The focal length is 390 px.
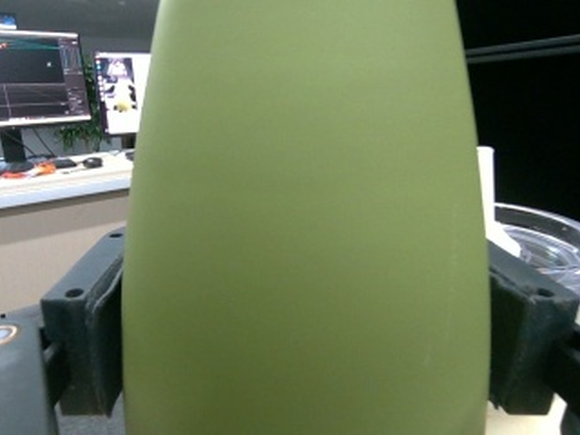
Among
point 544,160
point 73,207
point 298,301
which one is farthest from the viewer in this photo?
point 73,207

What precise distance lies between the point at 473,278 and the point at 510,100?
115.9 cm

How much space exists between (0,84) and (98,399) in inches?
68.30

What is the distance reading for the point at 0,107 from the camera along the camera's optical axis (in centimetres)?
137.6

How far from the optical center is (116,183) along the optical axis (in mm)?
1299

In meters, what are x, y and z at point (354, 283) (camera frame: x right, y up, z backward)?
(0.009, -0.010, -0.058)

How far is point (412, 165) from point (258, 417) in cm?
4.4

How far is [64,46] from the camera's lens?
1462 mm

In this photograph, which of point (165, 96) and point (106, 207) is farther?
point (106, 207)

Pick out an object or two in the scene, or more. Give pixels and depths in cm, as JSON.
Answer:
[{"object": "bottle", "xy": [298, 225], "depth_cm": 5.7}]

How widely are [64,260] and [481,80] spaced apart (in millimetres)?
1386

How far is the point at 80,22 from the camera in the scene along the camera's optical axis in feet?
13.116

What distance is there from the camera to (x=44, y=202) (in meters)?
1.188

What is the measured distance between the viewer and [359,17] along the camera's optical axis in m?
0.058

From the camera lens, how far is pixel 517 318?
0.075 metres

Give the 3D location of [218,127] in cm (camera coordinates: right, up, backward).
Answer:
(-1.1, 1.3, -5.8)

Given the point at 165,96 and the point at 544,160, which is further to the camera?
the point at 544,160

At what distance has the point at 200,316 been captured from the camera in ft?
0.194
